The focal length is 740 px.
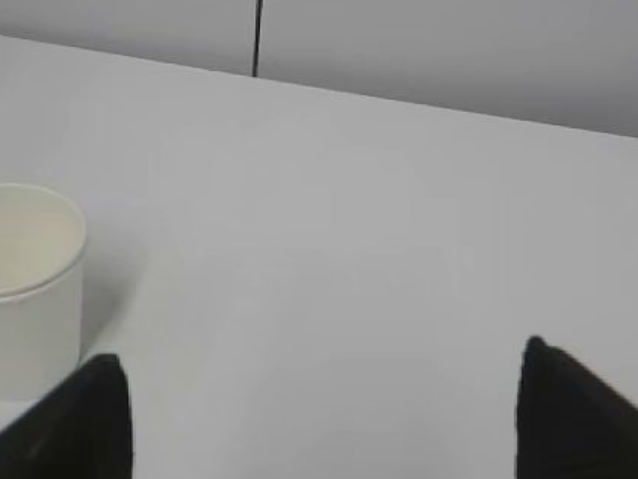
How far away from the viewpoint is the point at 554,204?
1.804 feet

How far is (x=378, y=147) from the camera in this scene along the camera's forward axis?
0.577 meters

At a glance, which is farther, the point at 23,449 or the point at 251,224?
the point at 251,224

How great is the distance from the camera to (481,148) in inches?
23.31

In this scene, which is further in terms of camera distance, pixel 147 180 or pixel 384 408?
pixel 147 180

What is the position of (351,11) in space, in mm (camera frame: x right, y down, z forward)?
(26, -185, 602)

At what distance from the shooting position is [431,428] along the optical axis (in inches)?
15.58

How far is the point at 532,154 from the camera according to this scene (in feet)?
1.945

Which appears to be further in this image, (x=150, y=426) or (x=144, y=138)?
(x=144, y=138)

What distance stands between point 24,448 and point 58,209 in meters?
0.282

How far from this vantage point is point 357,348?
1.409 ft

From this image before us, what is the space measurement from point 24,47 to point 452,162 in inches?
14.20

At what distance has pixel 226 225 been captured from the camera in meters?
0.490

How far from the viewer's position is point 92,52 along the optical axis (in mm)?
626

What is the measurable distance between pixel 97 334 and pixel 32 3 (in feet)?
1.131

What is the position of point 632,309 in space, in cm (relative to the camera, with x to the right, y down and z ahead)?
(20.3, 4.5, 47.8)

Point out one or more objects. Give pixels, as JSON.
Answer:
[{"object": "cup", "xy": [3, 286]}]

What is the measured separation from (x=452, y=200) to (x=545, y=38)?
0.600ft
